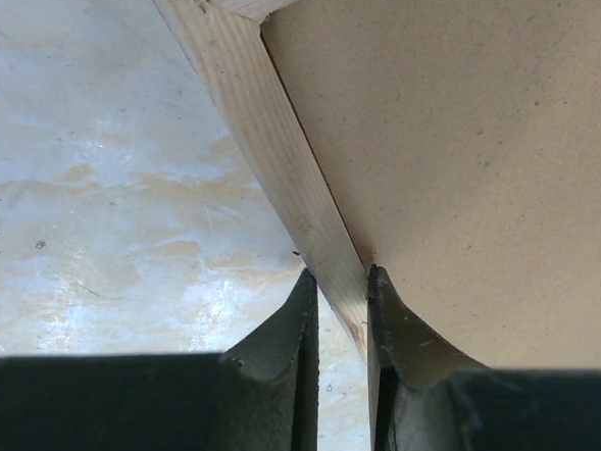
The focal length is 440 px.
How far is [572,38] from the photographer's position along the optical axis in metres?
0.123

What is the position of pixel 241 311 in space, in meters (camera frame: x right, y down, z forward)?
(-0.021, 0.031, 0.164)

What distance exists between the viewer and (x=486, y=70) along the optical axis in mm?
123

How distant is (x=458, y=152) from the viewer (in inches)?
5.49

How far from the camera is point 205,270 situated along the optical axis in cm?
14.9

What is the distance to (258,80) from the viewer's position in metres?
0.112

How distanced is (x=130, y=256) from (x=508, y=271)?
150mm

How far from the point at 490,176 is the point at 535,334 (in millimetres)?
122

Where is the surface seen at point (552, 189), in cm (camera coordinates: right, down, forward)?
(9.7, -1.4, 16.0)

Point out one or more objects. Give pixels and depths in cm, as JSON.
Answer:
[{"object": "board", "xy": [539, 150], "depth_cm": 14.7}]

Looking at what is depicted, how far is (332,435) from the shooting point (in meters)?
0.245

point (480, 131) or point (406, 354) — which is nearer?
point (406, 354)

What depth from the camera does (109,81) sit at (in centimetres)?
10.5

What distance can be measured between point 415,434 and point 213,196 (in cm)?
9.4

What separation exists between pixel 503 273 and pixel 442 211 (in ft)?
0.184

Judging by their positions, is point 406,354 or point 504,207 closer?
point 406,354

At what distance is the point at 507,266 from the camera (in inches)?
7.18

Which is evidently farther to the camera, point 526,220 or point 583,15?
point 526,220
